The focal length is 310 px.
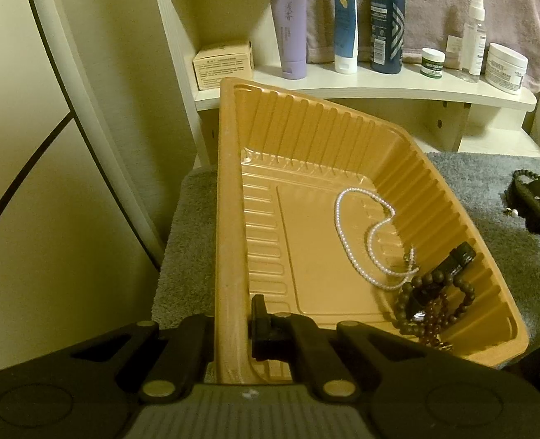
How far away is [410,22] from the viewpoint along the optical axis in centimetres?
30.5

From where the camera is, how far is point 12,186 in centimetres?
23.0

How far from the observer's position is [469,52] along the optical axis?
294 mm

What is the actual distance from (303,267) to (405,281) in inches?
3.54

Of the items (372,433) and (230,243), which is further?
(230,243)

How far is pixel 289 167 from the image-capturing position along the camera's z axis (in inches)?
11.71

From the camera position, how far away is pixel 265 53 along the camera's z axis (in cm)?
35.2

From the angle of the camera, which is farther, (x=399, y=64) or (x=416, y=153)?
(x=399, y=64)

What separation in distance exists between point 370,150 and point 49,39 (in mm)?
408

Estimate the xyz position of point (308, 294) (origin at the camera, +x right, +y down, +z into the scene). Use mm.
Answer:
(26, 50, 203)

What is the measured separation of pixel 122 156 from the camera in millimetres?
448

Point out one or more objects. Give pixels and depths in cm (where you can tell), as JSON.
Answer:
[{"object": "white pearl necklace", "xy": [361, 232]}, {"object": "orange plastic tray", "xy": [229, 212], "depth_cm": 14.2}, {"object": "dark bead bracelet", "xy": [435, 298]}, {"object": "cream shelf", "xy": [381, 92], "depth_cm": 30.5}]

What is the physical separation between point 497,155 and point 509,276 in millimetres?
219

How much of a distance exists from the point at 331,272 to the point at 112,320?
36.0 cm

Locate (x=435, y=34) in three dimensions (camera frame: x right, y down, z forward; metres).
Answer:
(0.226, -0.249, 0.314)

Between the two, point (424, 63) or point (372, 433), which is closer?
point (372, 433)

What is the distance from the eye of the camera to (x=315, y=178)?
0.298 metres

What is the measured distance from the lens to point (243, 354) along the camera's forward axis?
0.095 m
